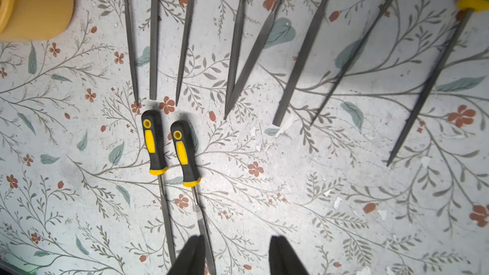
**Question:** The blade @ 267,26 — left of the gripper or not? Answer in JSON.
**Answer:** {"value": false}

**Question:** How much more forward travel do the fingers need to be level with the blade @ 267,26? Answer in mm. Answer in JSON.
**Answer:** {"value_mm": 136}

